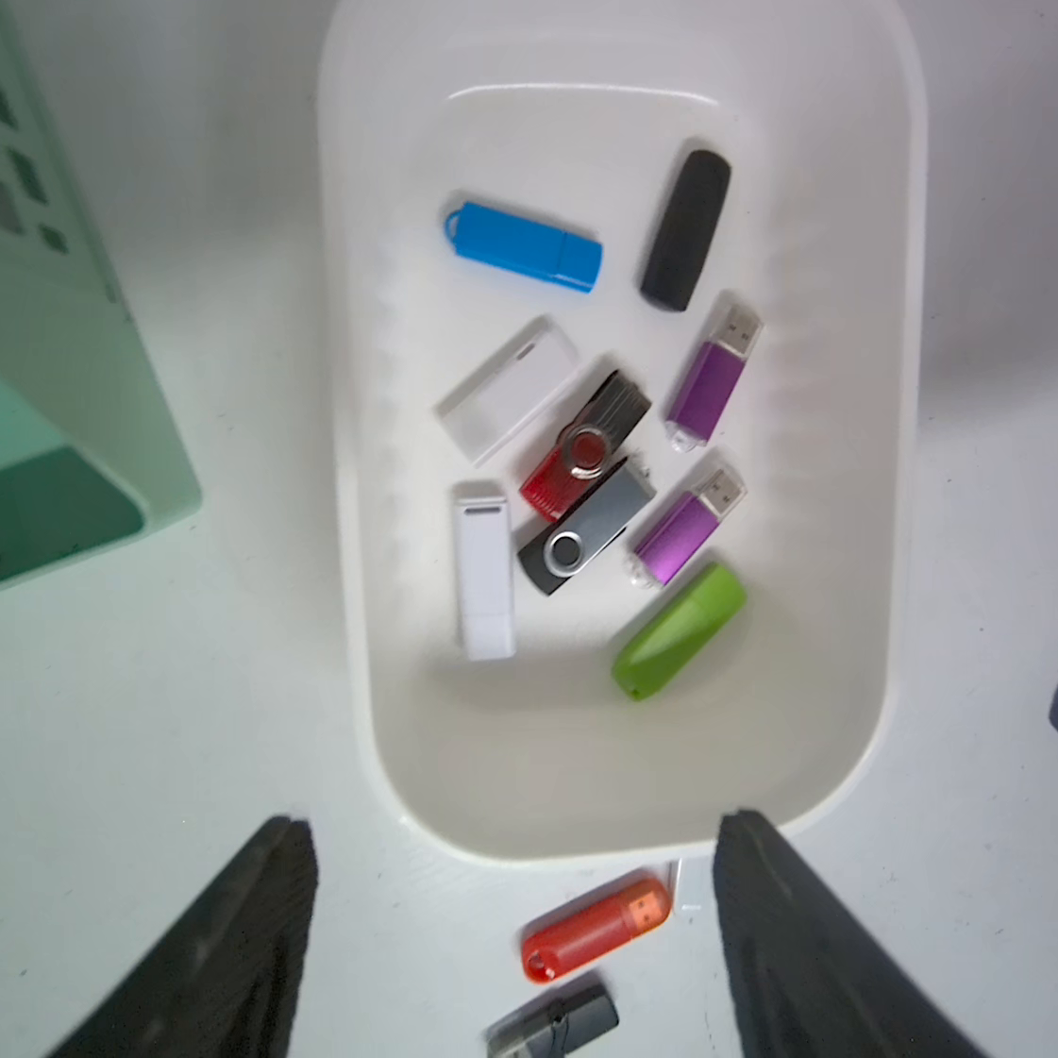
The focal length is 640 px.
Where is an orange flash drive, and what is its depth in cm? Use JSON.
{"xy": [593, 927], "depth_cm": 25.6}
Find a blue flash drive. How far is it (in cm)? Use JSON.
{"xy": [525, 244], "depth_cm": 21.7}
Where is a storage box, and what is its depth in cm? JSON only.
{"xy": [907, 318], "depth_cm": 18.4}
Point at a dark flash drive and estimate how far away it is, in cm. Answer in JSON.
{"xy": [555, 1018], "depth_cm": 25.9}
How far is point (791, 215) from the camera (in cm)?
23.1
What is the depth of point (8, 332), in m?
0.146
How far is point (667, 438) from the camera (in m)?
0.244
